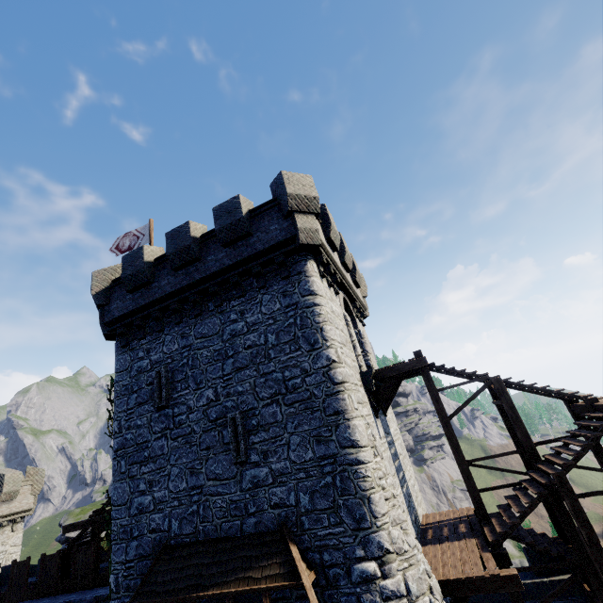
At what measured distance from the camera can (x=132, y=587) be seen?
32.1 feet

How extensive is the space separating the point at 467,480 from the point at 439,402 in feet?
8.86

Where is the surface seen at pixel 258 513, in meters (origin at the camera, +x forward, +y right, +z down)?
(8.98, -1.28, 6.33)

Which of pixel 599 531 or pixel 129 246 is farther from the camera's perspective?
pixel 599 531

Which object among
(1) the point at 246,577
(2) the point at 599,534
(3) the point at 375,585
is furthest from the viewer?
(2) the point at 599,534

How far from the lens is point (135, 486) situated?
430 inches

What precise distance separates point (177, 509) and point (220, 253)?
9129mm

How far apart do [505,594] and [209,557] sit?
1136 centimetres

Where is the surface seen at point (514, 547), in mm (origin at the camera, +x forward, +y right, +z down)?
(67125, 47512, 54854)

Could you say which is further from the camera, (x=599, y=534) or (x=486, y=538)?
(x=599, y=534)

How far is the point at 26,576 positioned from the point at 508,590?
20.5 meters

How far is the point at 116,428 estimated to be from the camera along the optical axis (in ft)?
39.7

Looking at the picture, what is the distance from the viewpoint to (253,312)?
1129cm

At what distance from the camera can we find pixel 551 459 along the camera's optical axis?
31.2ft

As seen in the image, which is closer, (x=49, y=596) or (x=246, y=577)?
(x=246, y=577)

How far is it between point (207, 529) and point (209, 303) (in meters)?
7.63

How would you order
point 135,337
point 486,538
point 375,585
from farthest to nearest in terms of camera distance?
point 135,337, point 486,538, point 375,585

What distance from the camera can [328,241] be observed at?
13.4 meters

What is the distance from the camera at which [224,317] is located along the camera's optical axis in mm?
11727

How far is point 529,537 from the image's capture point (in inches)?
395

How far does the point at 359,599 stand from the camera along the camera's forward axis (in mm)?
7340

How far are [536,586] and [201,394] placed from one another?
566 inches

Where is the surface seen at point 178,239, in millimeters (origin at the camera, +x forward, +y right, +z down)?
(12648, -5158, -2589)
